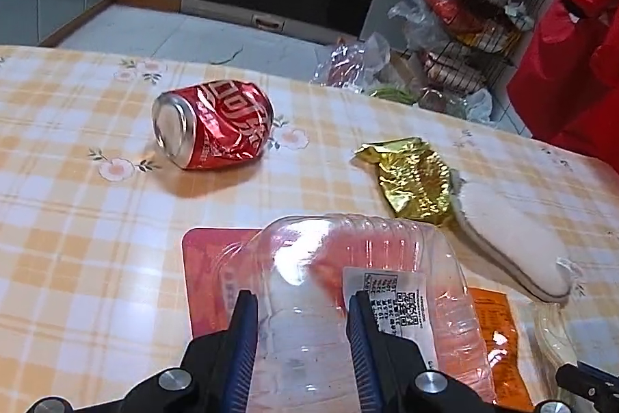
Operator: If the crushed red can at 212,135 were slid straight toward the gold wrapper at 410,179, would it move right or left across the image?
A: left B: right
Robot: B: right
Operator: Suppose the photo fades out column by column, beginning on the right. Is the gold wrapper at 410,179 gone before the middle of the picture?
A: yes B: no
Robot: A: yes
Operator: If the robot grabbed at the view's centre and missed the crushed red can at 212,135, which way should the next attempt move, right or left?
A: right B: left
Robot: B: left
